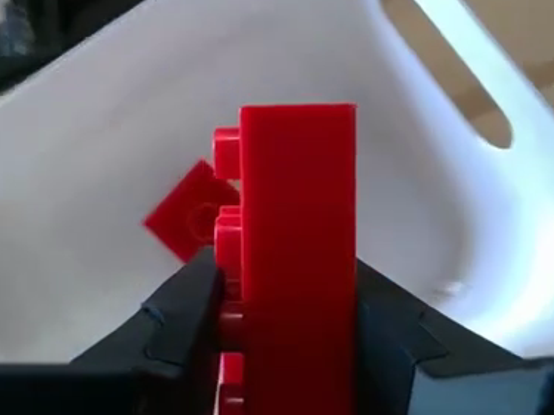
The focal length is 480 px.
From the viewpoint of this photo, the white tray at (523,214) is 5.5 inches away.
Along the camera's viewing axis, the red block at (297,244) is 3.2 inches out.
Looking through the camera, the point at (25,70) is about 7.3 inches away.
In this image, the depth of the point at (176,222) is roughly 6.6 inches.
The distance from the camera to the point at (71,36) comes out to 7.2 inches.
